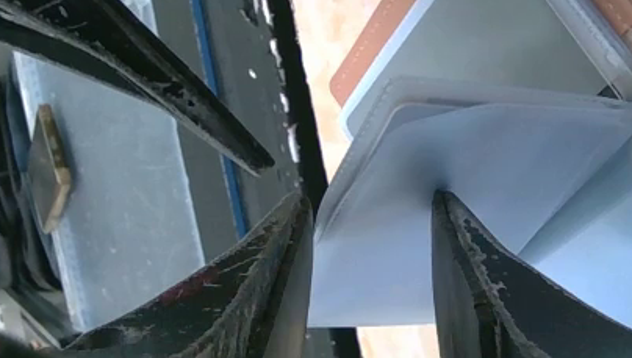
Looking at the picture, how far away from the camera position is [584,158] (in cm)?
14.5

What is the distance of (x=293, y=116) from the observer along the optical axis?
279mm

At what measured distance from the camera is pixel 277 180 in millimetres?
299

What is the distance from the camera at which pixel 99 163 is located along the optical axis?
1.746 ft

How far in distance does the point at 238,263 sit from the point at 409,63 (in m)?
0.12

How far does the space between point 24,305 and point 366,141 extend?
1.10 metres

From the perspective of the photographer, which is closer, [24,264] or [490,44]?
[490,44]

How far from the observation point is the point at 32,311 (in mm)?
1104

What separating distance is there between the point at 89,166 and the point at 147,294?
0.13 m

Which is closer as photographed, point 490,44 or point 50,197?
point 490,44

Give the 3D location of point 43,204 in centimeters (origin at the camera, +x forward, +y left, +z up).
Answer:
(71.3, 27.0, -2.3)

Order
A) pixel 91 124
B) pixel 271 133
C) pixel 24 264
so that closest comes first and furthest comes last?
pixel 271 133, pixel 91 124, pixel 24 264

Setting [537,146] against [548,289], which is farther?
[537,146]

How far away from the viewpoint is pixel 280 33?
0.895 ft

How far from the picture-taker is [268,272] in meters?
0.10

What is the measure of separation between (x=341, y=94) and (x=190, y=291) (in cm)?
15.8

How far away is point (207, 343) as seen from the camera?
0.243 ft

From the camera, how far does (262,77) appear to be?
0.951 ft

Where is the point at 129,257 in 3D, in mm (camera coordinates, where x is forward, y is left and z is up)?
(519, 135, -56)

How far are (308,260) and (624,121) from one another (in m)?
0.07

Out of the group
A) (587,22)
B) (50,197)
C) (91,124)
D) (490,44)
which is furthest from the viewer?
(50,197)

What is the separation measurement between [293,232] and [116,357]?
0.177ft

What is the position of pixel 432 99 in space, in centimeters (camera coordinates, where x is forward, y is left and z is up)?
(11.6, -2.0, 1.4)
